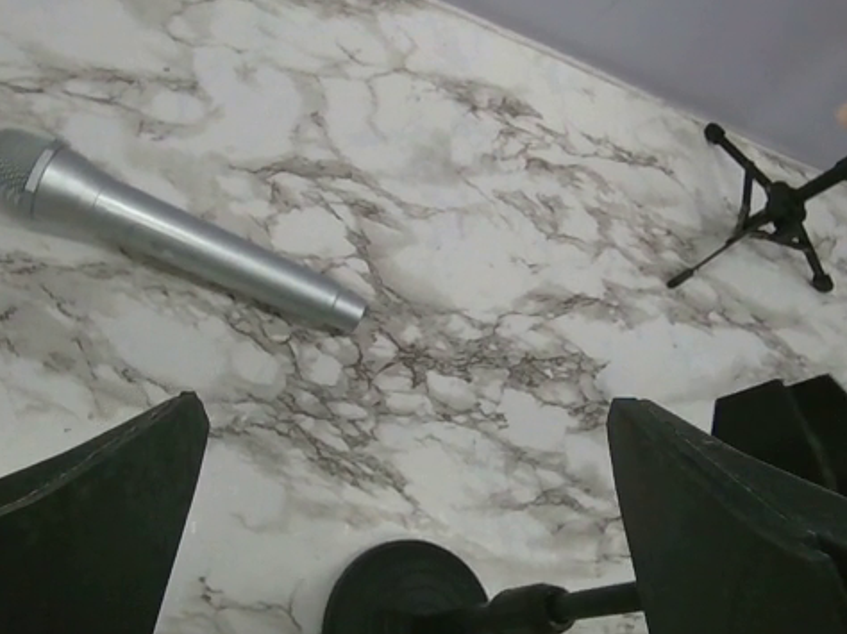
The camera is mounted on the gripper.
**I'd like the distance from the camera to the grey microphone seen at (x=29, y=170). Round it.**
0.38 metres

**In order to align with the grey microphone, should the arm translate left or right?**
Left

